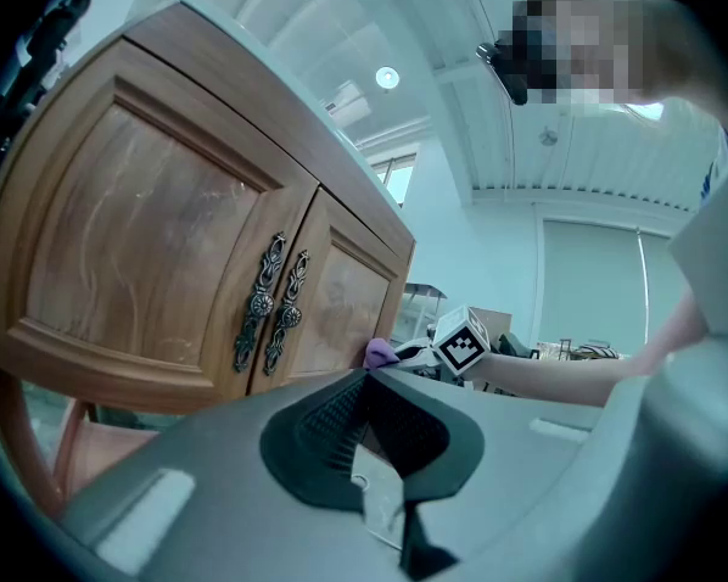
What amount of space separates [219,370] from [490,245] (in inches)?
118.71

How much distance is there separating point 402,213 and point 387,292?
0.567ft

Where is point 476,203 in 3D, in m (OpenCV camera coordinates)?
(1.841, -1.405, 2.522)

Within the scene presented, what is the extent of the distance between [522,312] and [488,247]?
1.02 meters

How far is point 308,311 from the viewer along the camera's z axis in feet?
0.73

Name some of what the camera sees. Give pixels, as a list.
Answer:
- doors [138,253]

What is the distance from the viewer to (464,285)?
2.42m

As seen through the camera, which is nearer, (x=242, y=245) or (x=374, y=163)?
(x=242, y=245)

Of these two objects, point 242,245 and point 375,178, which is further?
point 375,178

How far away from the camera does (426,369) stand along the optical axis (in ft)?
0.92

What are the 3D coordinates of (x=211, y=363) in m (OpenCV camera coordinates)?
(-0.143, 0.070, 0.139)

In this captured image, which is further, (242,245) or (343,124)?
(343,124)

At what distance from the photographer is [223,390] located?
146 millimetres

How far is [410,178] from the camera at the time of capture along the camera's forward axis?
342.2 cm

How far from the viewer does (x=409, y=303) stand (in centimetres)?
247.2

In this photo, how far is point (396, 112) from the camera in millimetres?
3067

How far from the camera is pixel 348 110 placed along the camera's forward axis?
11.008 feet
